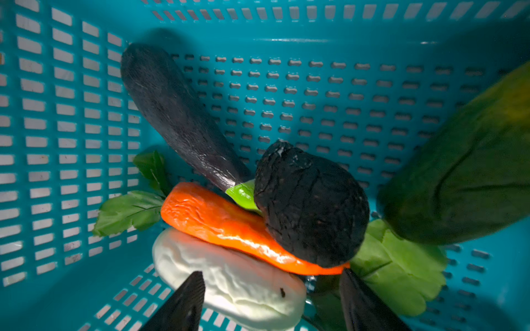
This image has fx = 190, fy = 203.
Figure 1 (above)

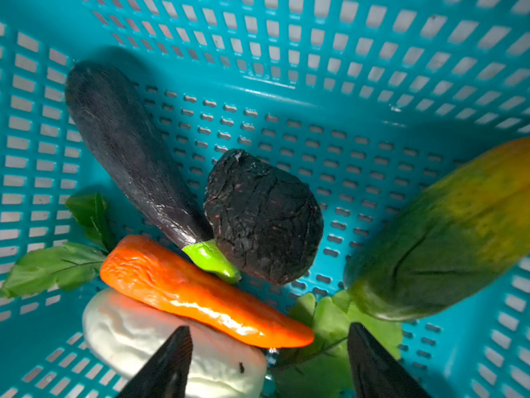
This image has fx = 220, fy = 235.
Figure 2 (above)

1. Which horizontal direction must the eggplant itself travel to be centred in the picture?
right
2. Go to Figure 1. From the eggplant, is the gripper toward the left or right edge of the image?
right
